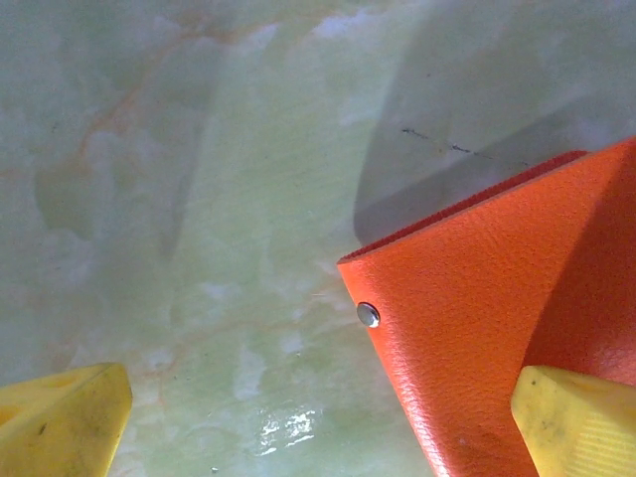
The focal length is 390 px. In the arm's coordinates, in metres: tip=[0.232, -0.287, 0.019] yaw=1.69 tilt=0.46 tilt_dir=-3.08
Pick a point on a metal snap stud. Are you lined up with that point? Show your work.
Metal snap stud: pixel (368, 313)
Going straight down, the gripper lands at: (321, 349)
Error right in the picture ≈ 0.012 m
Error up in the picture ≈ 0.013 m
Picture right, in the arm's axes = (cos(yaw), sin(yaw)) = (cos(1.69), sin(1.69)) = (-0.119, 0.993)
Picture up, in the arm's axes = (-sin(yaw), cos(yaw)) = (-0.993, -0.119)
Move = error right × picture right + error up × picture up = 0.012 × (-0.119, 0.993) + 0.013 × (-0.993, -0.119) = (-0.014, 0.010) m
New position = tip + move = (0.232, -0.287) + (-0.014, 0.010) = (0.218, -0.277) m
Length of the move = √((-0.014)² + 0.010²) = 0.017 m
Lined up (within 0.02 m)? 0.017 < 0.02, so yes
